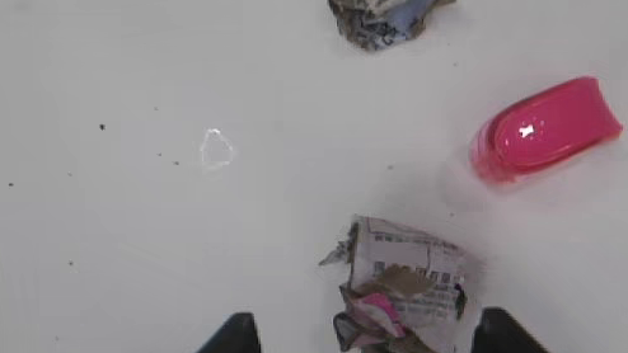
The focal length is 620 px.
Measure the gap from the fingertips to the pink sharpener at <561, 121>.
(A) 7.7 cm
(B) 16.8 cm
(A)
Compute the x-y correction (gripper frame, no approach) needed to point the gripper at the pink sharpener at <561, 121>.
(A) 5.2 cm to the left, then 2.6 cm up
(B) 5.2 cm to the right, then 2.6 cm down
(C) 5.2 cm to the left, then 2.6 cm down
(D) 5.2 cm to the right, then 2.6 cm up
(D)
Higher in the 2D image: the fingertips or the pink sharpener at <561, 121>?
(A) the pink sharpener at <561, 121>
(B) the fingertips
(A)
